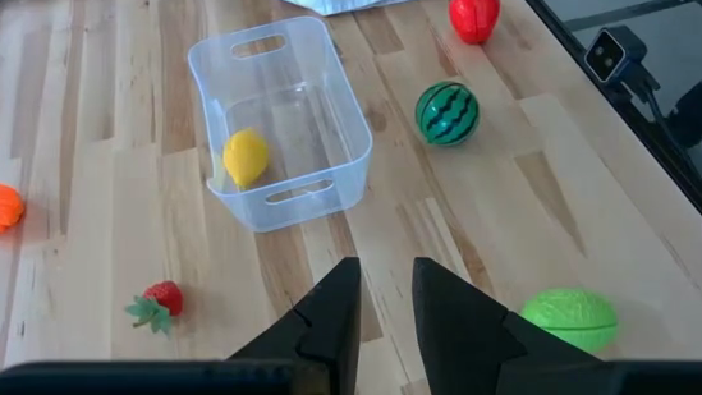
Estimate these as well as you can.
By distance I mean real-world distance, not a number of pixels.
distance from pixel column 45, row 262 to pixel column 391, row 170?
344 millimetres

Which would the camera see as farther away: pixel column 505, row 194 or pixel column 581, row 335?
Pixel column 505, row 194

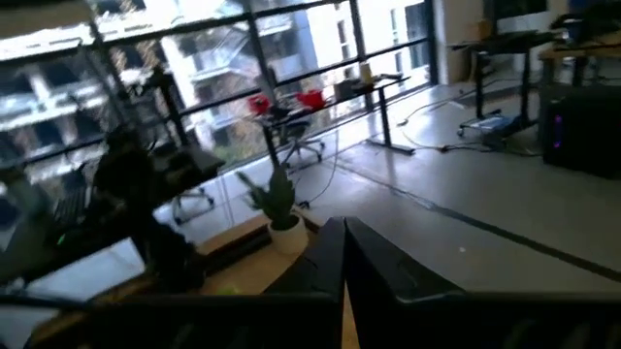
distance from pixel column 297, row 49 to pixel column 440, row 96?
2298 millimetres

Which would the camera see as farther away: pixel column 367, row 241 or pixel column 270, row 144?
Pixel column 270, row 144

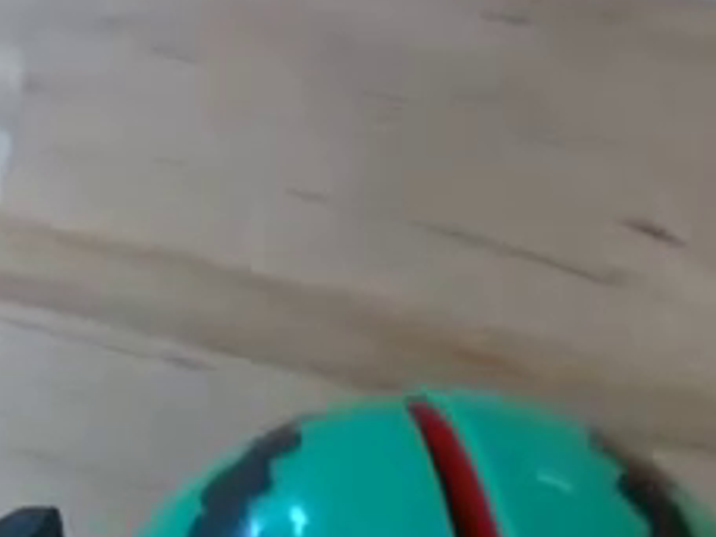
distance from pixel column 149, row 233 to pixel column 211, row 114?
15 millimetres

